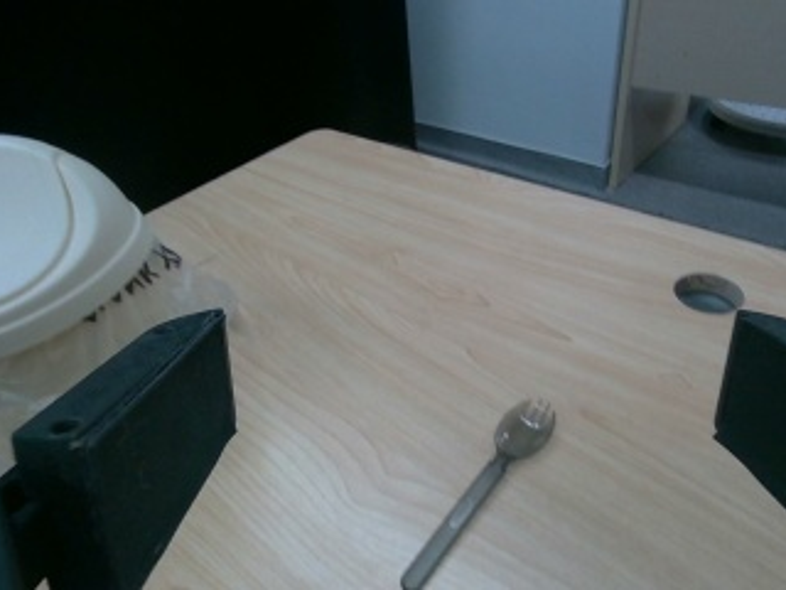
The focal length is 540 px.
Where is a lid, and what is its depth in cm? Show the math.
Pixel: (28, 232)
Opposite edges: (29, 141), (29, 345)
Span in pixels = 345 - 141 = 204 px
Actual span ~ 10.3 cm
Depth = focal length * actual span / span in pixels = 540 * 10.3 / 204 = 27.3 cm
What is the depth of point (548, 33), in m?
1.503
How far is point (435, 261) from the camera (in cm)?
47.8
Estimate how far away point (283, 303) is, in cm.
45.7
